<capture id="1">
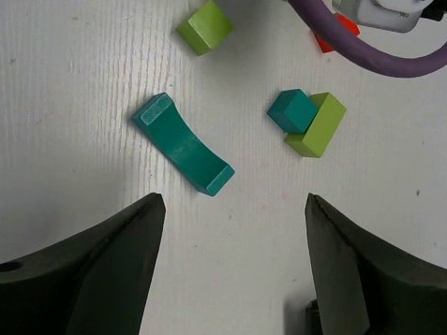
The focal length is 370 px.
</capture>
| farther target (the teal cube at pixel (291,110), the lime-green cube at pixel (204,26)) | the teal cube |
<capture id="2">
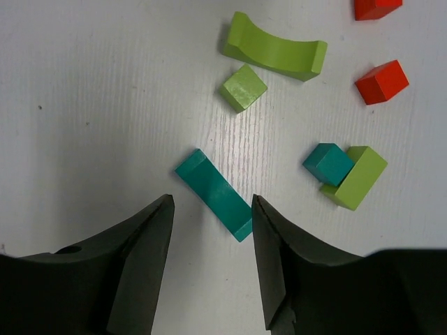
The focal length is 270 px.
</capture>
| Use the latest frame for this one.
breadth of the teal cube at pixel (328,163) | 3.4 cm |
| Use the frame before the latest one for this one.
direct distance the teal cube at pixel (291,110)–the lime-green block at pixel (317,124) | 2.7 cm |
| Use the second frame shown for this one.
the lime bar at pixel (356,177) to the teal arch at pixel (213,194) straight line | 11.7 cm |
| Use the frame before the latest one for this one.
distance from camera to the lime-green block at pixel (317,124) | 29.7 cm |
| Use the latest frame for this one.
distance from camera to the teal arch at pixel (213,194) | 21.7 cm |
